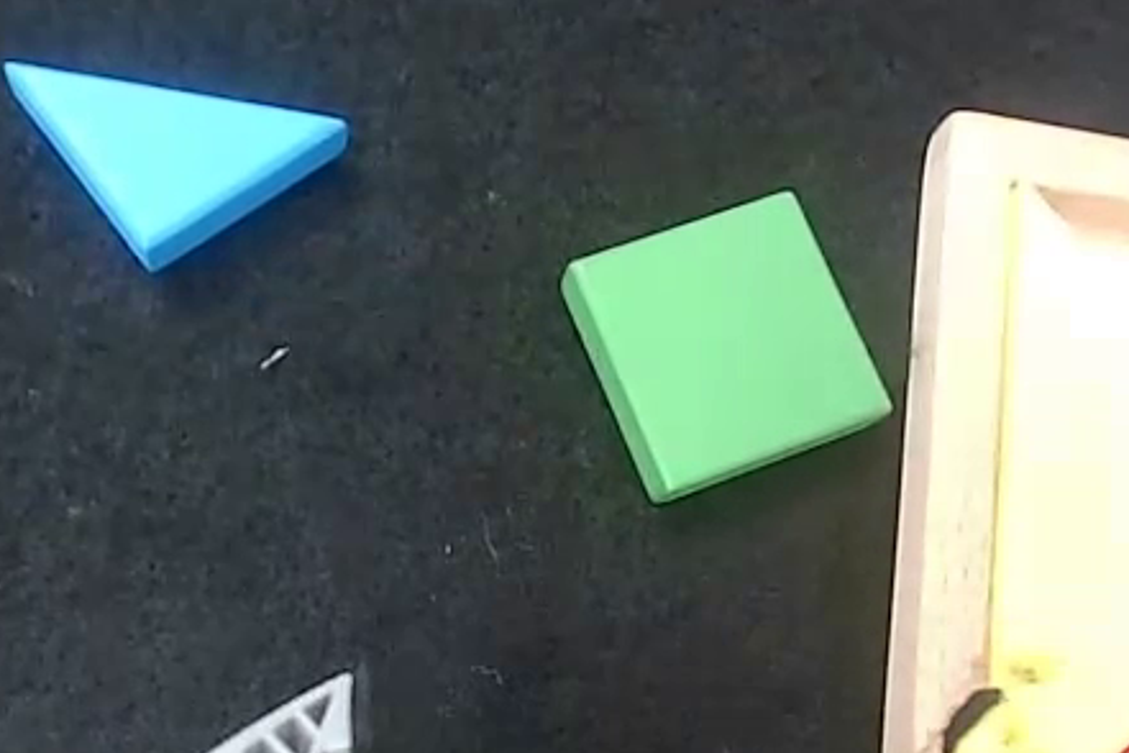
- grip width for the green square (millimeters): 36
- the light blue triangle z-depth (millimeters): 162
- the green square z distance from camera (millimeters): 161
